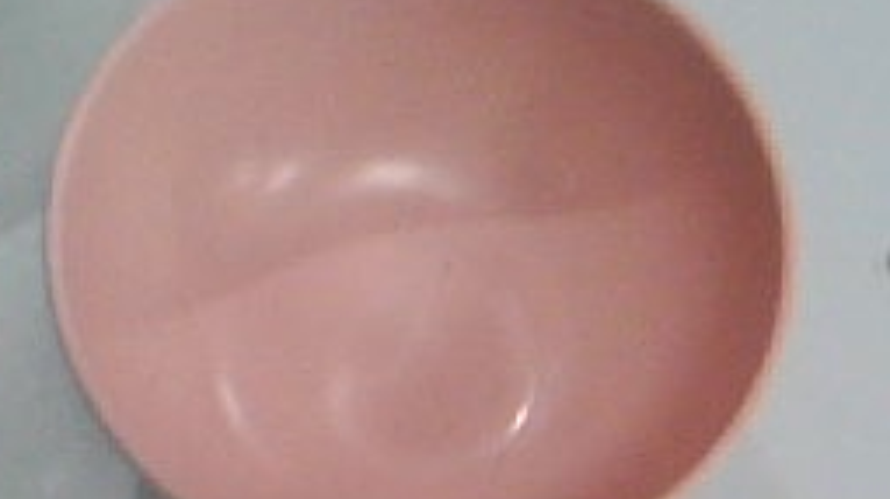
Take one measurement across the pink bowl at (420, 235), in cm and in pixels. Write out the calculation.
Real size ≈ 13.0 cm
Edges: (168, 0), (664, 496)
Size in the image = √((664 - 168)² + (496 - 0)²) = 701 px
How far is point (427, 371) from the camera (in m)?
0.355
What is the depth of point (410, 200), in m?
0.365
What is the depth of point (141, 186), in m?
0.332
